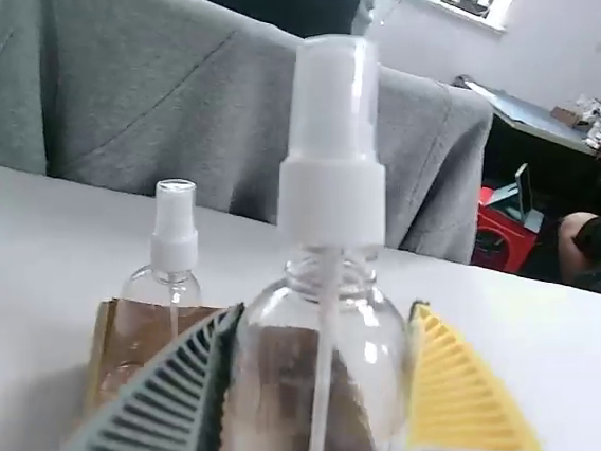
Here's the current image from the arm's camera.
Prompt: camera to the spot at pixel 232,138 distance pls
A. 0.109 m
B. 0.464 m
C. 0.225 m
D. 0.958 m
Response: B.

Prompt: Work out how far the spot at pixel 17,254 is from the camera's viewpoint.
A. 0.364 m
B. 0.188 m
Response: A.

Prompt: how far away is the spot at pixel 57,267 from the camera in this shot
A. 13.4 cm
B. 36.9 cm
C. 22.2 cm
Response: B.

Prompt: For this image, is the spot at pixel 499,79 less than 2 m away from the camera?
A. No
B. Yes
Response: A.

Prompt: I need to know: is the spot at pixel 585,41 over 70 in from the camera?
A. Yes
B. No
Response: A.

